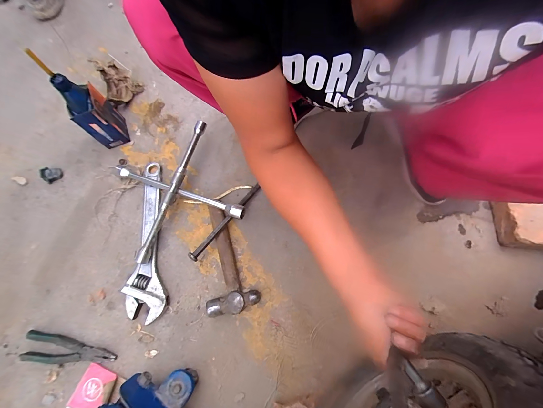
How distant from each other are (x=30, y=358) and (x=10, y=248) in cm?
25.6

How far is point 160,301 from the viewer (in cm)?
51.6

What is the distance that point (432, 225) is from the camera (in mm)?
572

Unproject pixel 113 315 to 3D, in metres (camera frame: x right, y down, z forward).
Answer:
(-0.338, 0.238, 0.533)

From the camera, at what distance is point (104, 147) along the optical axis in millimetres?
647

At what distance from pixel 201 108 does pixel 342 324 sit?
0.628 m

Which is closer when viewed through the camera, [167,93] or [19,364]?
[19,364]

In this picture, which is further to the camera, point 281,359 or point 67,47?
point 67,47

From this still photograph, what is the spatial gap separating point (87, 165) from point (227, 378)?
1.972 feet

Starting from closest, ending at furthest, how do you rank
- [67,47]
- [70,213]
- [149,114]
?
[70,213], [149,114], [67,47]

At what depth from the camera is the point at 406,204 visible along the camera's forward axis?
1.919ft

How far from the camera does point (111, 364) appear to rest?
0.505 metres

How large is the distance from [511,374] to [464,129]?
261 millimetres

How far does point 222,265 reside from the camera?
539mm

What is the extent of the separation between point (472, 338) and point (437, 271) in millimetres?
218

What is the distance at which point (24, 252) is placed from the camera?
57.8cm

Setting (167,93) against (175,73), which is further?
(167,93)

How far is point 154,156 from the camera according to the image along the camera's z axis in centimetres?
63.9

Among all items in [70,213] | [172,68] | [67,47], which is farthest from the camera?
[67,47]

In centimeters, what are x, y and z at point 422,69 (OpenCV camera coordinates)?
(13.0, -11.5, 21.4)

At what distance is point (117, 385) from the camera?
492 millimetres

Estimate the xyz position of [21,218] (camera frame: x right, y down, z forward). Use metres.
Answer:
(-0.599, 0.034, 0.598)

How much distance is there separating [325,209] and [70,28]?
102.2cm
